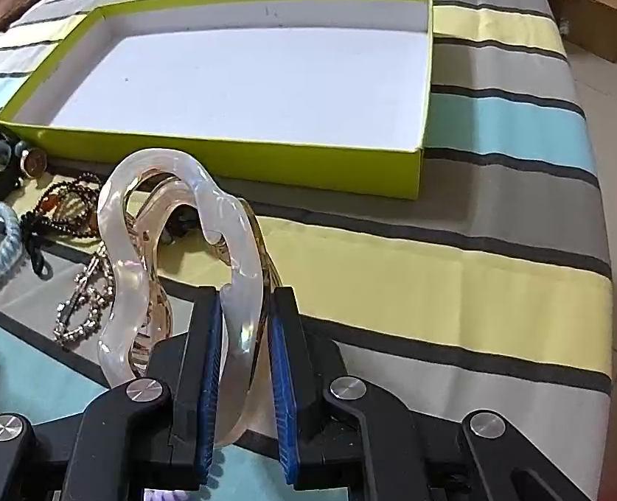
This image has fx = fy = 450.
Tell me the distance from the camera to the spot at [133, 256].
Options: 31.5 inches | 16.9 inches | 9.1 inches | 4.9 inches
-> 4.9 inches
Order the spot at [486, 391] and the spot at [468, 138] by distance to the camera: which is closest?
Options: the spot at [468, 138] | the spot at [486, 391]
-> the spot at [486, 391]
Please report the distance between the lens and the spot at [411, 48].
Options: 24.4 inches | 16.0 inches | 10.5 inches
-> 10.5 inches
Which one is closer to the lens, the spot at [351, 119] or the spot at [138, 423], in this image?
Options: the spot at [351, 119] | the spot at [138, 423]
-> the spot at [138, 423]
Find the distance between the spot at [36, 236] and the camera.
Options: 3.3 inches | 9.1 inches | 2.0 inches | 5.5 inches
-> 9.1 inches
Now find how far the spot at [351, 119] is from the spot at [133, 256].
Options: 4.0 inches | 6.2 inches
-> 6.2 inches
Find the distance between the spot at [468, 138] and the spot at [36, 236].
Options: 5.8 inches | 9.8 inches | 16.5 inches
-> 9.8 inches
